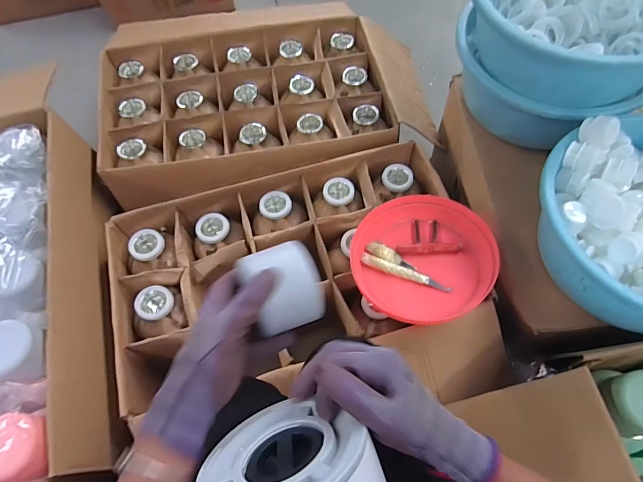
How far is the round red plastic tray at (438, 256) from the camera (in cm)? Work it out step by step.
Endpoints: (349, 258), (500, 258)
Actual span ≈ 25.1 cm
Span in the image = 500 - 349 = 151 px
Focal length ≈ 390 px
Depth = focal length · actual span / span in the image = 390 · 25.1 / 151 = 64.8 cm
